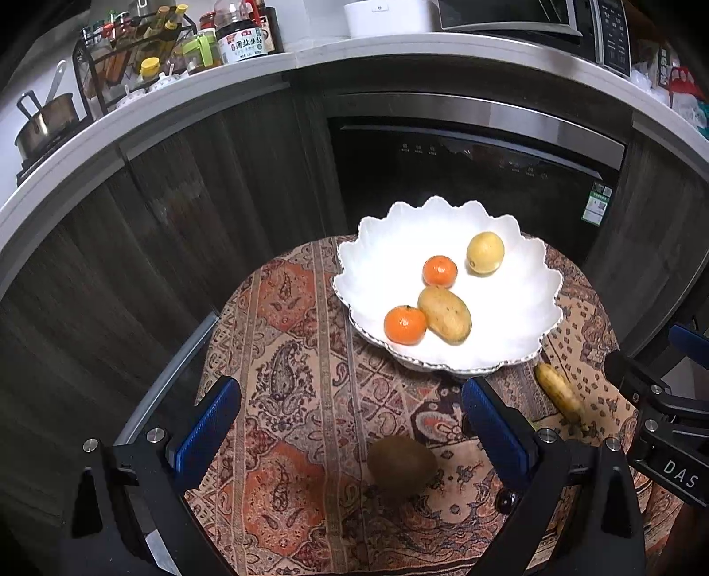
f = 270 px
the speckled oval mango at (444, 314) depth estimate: 29 cm
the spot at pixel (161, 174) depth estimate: 29 cm
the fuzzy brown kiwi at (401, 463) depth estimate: 19 cm
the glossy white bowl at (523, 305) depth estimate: 30 cm
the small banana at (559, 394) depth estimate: 22 cm
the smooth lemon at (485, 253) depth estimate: 33 cm
